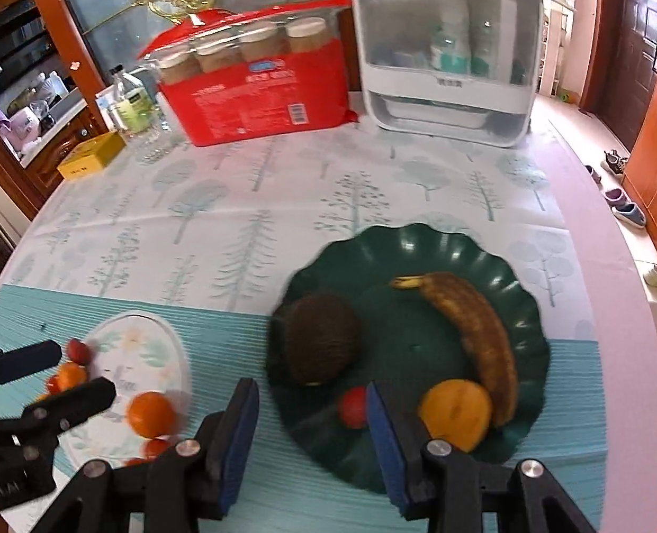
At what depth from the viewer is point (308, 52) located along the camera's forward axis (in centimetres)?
37.7

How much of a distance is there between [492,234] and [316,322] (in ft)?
0.756

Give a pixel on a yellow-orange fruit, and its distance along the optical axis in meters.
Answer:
(457, 414), 0.177 meters

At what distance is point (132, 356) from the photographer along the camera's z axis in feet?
0.961

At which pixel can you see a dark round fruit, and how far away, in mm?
(319, 340), 225 mm

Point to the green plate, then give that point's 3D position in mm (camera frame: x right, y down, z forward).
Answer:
(417, 250), at (86, -16, 304)

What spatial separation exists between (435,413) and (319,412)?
0.090 m

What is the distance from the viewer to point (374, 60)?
14.99 inches

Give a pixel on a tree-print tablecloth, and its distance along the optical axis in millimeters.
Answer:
[232,213], 400 millimeters

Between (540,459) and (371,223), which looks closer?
(540,459)

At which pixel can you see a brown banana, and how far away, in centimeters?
(475, 335), 22.9 centimeters

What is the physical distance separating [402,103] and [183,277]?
0.387 meters

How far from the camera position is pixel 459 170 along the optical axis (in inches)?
15.73

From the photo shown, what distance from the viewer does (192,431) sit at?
0.790 feet

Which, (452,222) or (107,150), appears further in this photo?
(107,150)

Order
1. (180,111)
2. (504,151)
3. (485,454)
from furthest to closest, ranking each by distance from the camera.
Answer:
(180,111)
(504,151)
(485,454)

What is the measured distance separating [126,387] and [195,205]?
262 millimetres

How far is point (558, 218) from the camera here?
0.334m

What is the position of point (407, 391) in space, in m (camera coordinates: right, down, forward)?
(0.064, 0.097, 0.236)

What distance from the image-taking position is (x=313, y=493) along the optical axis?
20.2 centimetres

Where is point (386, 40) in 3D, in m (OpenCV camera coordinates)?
(0.082, -0.308, 0.356)

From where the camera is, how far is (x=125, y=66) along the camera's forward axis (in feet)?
1.848
